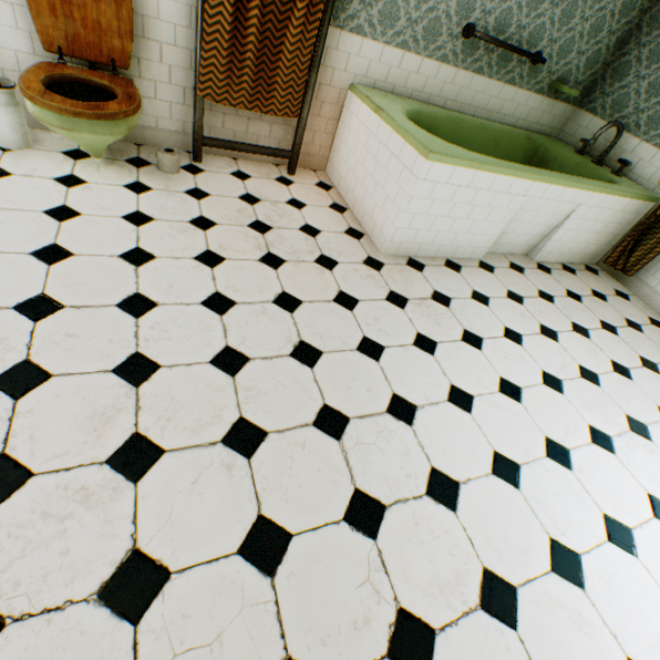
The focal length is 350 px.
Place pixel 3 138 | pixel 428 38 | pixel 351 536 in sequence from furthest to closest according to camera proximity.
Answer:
pixel 428 38 → pixel 3 138 → pixel 351 536

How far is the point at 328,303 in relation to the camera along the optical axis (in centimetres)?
228

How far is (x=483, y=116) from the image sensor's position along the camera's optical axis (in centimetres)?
391

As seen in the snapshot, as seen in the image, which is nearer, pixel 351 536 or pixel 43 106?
pixel 351 536

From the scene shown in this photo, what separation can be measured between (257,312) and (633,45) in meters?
4.94

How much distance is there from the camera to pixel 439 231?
2932 mm

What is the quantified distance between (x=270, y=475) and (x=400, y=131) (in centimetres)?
249

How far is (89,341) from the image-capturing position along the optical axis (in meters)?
1.60

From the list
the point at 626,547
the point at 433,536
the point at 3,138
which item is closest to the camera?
the point at 433,536

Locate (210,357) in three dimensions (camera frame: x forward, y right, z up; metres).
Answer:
(1.74, -0.59, -0.13)

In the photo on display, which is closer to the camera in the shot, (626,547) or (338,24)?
(626,547)

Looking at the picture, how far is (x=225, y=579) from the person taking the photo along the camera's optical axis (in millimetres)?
1176

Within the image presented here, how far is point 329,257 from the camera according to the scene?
8.71 ft

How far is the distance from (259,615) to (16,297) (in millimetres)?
1722

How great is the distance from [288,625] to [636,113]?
210 inches

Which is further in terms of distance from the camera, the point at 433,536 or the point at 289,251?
the point at 289,251

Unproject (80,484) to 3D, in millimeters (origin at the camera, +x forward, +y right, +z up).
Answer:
(1228, -869, -536)

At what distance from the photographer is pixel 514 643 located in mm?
1305

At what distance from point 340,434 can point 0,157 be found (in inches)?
113

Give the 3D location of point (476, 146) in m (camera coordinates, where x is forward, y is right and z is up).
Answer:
(3.92, 1.62, 2.04)

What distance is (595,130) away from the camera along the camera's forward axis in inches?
162

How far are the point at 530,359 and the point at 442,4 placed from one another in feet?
10.0

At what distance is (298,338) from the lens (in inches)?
78.8
